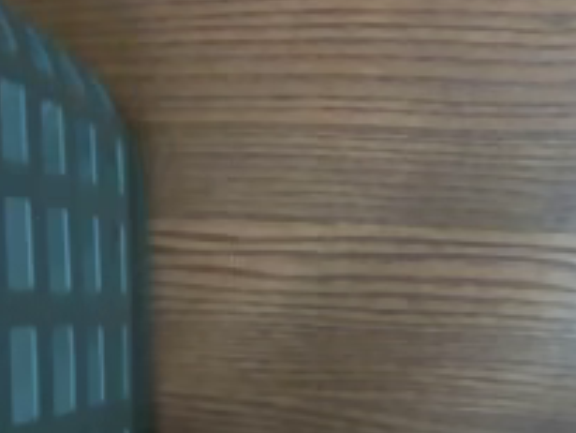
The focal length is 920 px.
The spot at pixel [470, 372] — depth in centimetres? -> about 35.0 cm
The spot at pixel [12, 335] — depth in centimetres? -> about 27.1 cm
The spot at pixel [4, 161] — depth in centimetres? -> about 27.6 cm
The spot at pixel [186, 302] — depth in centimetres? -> about 39.0 cm
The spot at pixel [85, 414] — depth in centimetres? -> about 30.9 cm
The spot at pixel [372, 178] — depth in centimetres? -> about 37.0 cm
